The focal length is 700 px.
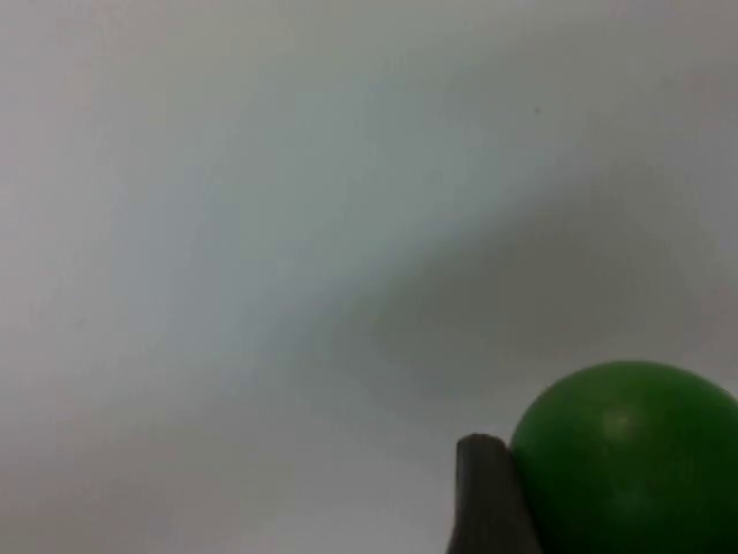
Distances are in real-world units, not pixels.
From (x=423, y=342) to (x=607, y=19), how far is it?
132 mm

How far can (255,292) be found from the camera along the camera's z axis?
24.7 cm

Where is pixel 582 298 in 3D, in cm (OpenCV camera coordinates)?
(7.6, 0.0, 24.9)

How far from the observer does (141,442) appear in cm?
24.5

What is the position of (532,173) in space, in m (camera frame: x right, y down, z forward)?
(0.058, -0.044, 0.250)

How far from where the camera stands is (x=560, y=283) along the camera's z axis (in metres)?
0.249

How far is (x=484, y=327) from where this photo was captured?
0.248 metres

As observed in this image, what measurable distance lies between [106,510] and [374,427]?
3.78 inches

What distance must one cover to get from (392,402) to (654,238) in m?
0.109

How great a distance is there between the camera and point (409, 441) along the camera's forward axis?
24.6 cm

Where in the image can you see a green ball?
[629, 463]

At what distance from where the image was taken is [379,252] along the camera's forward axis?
0.248 metres

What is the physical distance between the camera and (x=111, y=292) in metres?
0.246

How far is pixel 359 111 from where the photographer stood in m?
0.250

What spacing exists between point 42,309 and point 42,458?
0.168 ft
